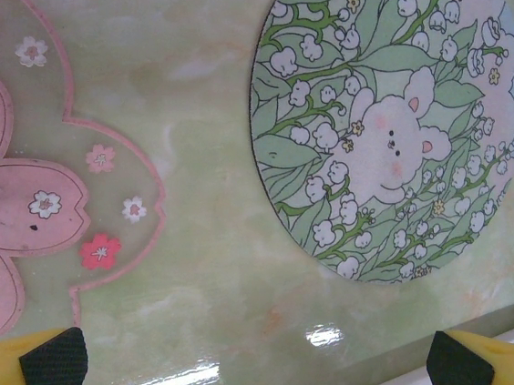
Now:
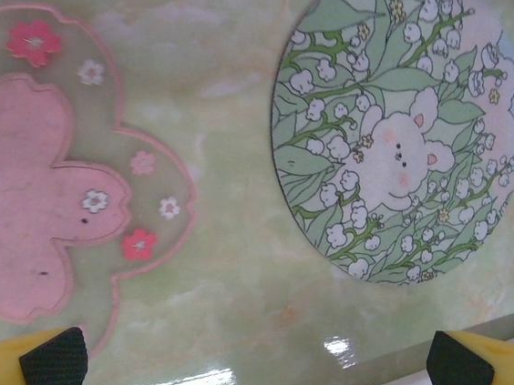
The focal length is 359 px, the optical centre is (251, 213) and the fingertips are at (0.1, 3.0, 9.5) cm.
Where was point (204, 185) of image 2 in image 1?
[174, 182]
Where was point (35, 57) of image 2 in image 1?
out of view
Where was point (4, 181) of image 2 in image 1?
out of view
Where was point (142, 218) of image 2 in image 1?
[103, 222]
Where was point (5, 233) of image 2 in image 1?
out of view
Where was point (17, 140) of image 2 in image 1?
out of view
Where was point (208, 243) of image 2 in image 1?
[180, 247]
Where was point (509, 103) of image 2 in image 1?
[510, 83]
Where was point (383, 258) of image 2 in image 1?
[374, 255]
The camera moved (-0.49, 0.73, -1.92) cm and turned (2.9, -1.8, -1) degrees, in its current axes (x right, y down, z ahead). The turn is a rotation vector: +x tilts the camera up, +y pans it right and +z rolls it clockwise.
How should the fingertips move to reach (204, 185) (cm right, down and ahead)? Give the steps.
In image 1: (174, 182)
Lens distortion: small
With the camera's turn undone = (174, 182) rotated by (-2.9, 1.8, 1) degrees = (186, 199)
Disparity in x = 186 - 204 = -18 px
Pixels from centre = 186 - 251 = -65 px
Depth = (focal length · move right - pixels from centre · move ahead) / disparity = (359 · (-0.49) - (-65) · (-1.92)) / (-18) = (-175.91 - 124.8) / (-18) = -300.71 / (-18) = 16.7 cm
Right of the camera = (x - centre x) · depth / focal length = (204 - 251) · 16.7 / 359 = -2.2 cm
Down from the camera = (y - centre y) · depth / focal length = (185 - 213) · 16.7 / 359 = -1.3 cm
From the fingertips = (right, down, depth) - fingertips = (-2.2, -1.3, 16.7) - (0.1, 3.0, 9.5) = (-2.3, -4.3, 7.2) cm
Is that point where the fingertips would close? no
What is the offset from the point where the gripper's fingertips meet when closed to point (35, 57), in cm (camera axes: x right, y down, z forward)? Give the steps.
In image 1: out of view, so can't triangulate
Depth ≈ 14.1 cm
Right of the camera = (x - centre x) · depth / focal length = (35 - 251) · 14.1 / 359 = -8.5 cm
Down from the camera = (y - centre y) · depth / focal length = (57 - 213) · 14.1 / 359 = -6.1 cm
From the fingertips = (right, down, depth) - fingertips = (-8.5, -6.1, 14.1) - (0.1, 3.0, 9.5) = (-8.6, -9.1, 4.6) cm
Is that point where the fingertips would close? no
